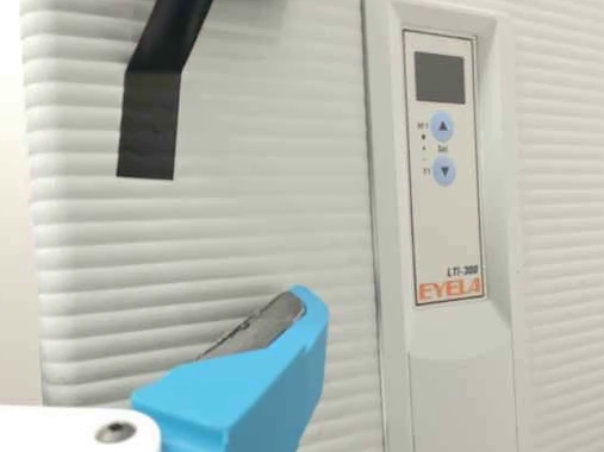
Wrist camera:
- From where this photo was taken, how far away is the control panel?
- 203 millimeters
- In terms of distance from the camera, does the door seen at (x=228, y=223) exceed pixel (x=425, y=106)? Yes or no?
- no
